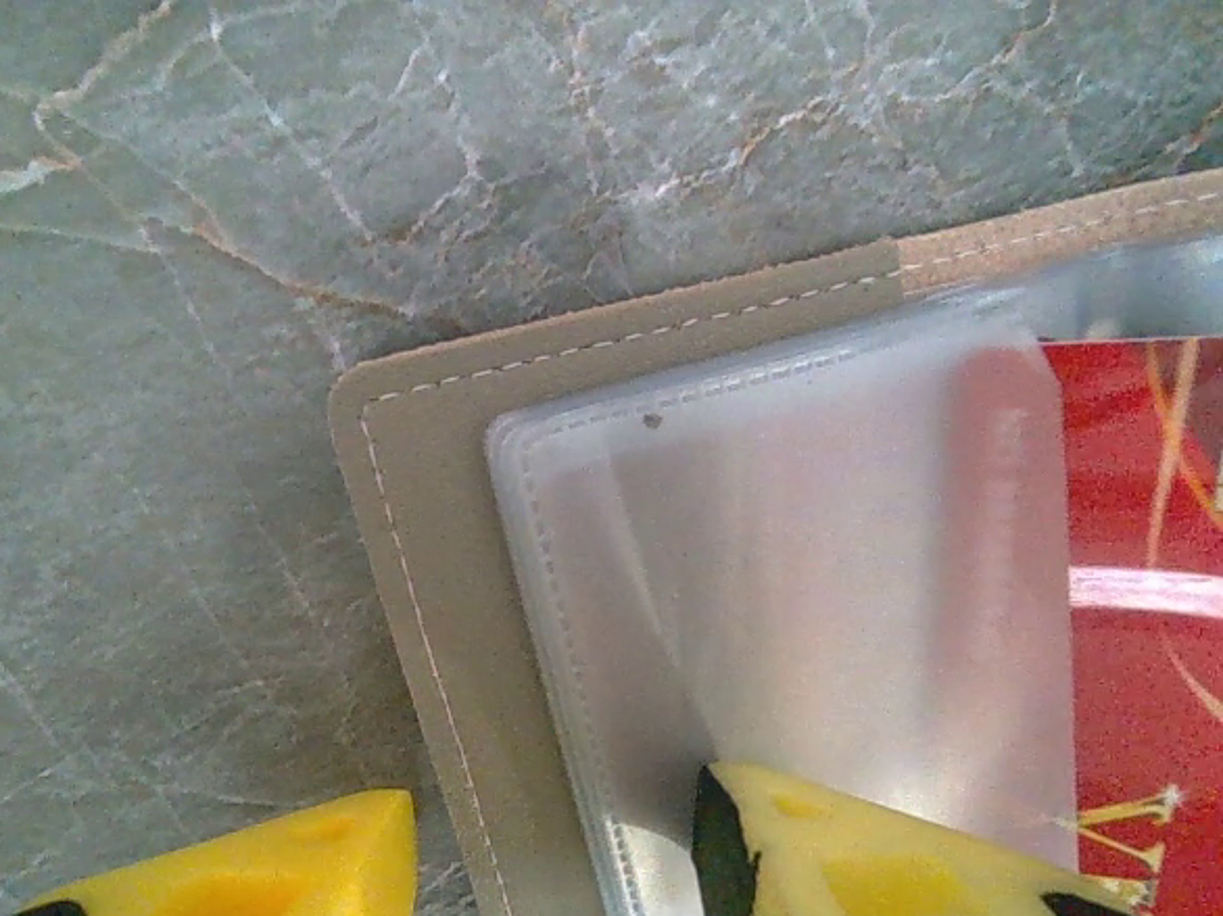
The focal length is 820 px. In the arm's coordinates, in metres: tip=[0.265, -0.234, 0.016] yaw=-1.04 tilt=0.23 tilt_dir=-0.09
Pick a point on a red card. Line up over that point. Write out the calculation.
Red card: pixel (1140, 670)
Where the gripper would land: (550, 784)
Gap right in the picture ≈ 0.072 m
Gap up in the picture ≈ 0.011 m
Picture right, in the arm's axes = (cos(yaw), sin(yaw)) = (cos(-1.04), sin(-1.04)) = (0.506, -0.862)
Picture up, in the arm's axes = (-sin(yaw), cos(yaw)) = (0.862, 0.506)
Move = gap right · picture right + gap up · picture up = 0.072 · (0.506, -0.862) + 0.011 · (0.862, 0.506) = (0.046, -0.056) m
Target = tip + move = (0.265, -0.234) + (0.046, -0.056) = (0.311, -0.290) m
Length of the move = √(0.046² + (-0.056)²) = 0.072 m
Lined up before moving (within 0.02 m)? 0.072 ≥ 0.02, so no
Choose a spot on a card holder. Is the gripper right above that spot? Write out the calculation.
Card holder: pixel (435, 627)
Where the gripper would land: (550, 784)
Gap right in the picture ≈ -0.012 m
Gap up in the picture ≈ 0.021 m
Picture right, in the arm's axes = (cos(yaw), sin(yaw)) = (cos(-1.04), sin(-1.04)) = (0.506, -0.862)
Picture up, in the arm's axes = (-sin(yaw), cos(yaw)) = (0.862, 0.506)
Move = gap right · picture right + gap up · picture up = -0.012 · (0.506, -0.862) + 0.021 · (0.862, 0.506) = (0.012, 0.021) m
Target = tip + move = (0.265, -0.234) + (0.012, 0.021) = (0.277, -0.213) m
Length of the move = √(0.012² + 0.021²) = 0.024 m
Lined up (within 0.02 m)? 0.024 ≥ 0.02, so no
